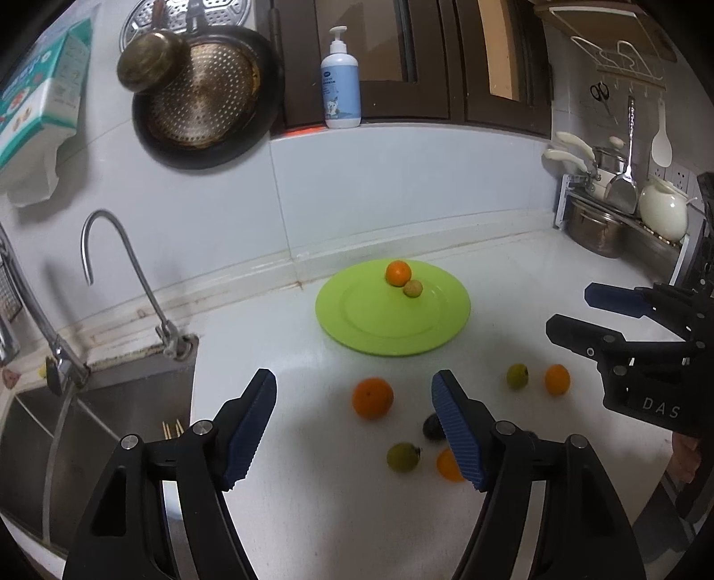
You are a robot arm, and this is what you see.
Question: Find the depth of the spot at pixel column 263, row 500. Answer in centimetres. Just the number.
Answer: 18.9

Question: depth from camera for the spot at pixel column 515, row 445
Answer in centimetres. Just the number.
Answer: 6.2

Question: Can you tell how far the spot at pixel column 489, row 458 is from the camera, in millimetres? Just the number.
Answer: 62

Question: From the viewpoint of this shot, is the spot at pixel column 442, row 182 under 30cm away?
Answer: No.

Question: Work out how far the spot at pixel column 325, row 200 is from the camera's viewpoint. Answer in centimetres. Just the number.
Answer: 41.5

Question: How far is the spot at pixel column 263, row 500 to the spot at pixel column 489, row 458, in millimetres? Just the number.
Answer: 219

